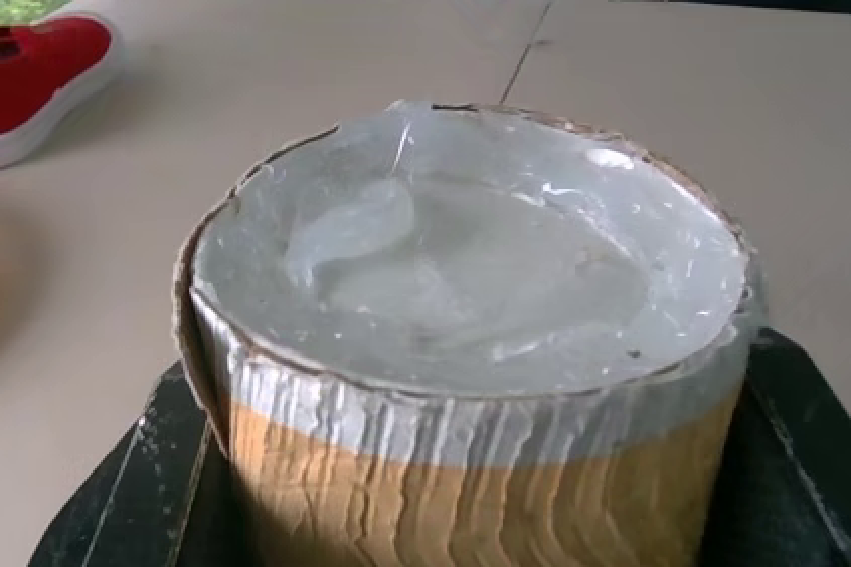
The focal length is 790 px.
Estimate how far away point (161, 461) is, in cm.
6.9
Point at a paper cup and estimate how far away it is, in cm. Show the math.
Pixel: (469, 322)
Endpoints: (222, 440), (723, 440)
Apparent span = 723 - 222 = 501 px
Real span ≈ 4.4 cm
Distance from the camera = focal length · real span / apparent span = 790 · 4.4 / 501 = 6.9 cm
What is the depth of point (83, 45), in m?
0.526
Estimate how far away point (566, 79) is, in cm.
49.6
